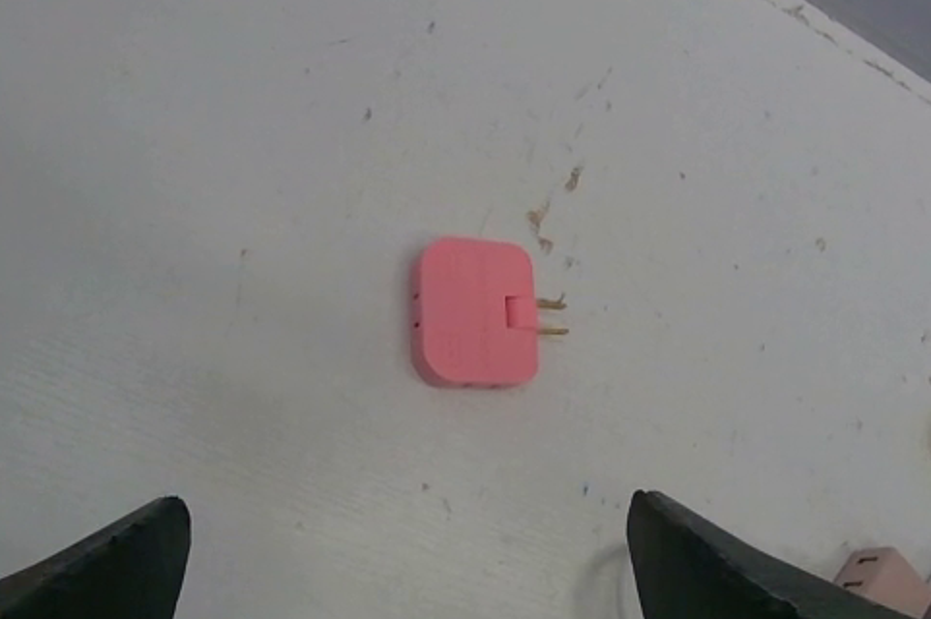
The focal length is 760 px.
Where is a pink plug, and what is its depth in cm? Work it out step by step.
Position in the image: (475, 306)
Edges: (489, 242), (489, 385)
Size in the image = 385 - 242 = 143 px
Actual size: about 6.4 cm
Depth = focal length * actual size / size in the image = 760 * 6.4 / 143 = 34.0 cm
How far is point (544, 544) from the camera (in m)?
0.335
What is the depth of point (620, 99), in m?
0.400
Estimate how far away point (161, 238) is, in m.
0.302
